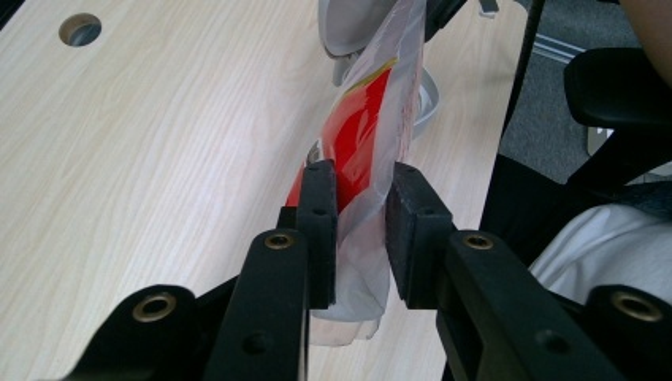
> How far is the point at x=111, y=178 from me, looking through this camera? Answer in a sentence.
The point at x=111, y=178 is at a depth of 14.2 inches.
> Could you estimate how far the point at x=376, y=297 is from the camera? Answer in a sentence.
Seen from the camera, the point at x=376, y=297 lies at a depth of 4.7 inches.
> how far away is the point at x=213, y=326 from the camera in this shot
Answer in a sentence.
From the lens, the point at x=213, y=326 is about 2.7 inches away.
> In this image, which is closer: the point at x=595, y=197 or the point at x=368, y=215? Answer in a sentence.
Looking at the point at x=595, y=197 and the point at x=368, y=215, the camera sits closer to the point at x=368, y=215.
